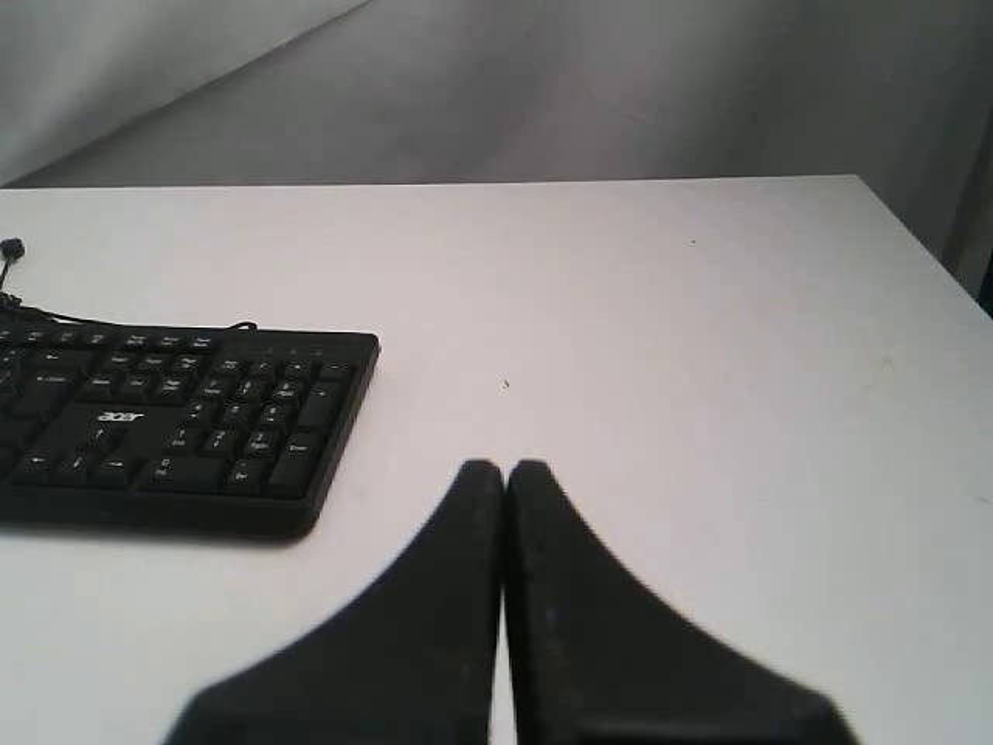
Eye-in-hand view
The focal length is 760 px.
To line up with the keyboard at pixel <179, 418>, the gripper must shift left.
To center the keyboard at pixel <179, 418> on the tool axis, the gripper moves 6 inches to the left and 4 inches down.
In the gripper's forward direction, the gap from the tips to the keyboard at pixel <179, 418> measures 10 inches.
